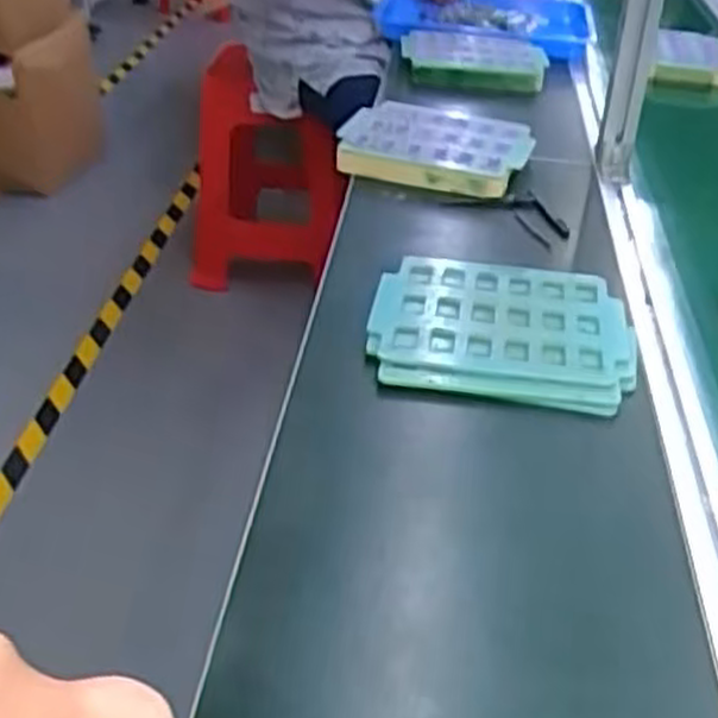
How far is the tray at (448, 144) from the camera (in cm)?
110.5
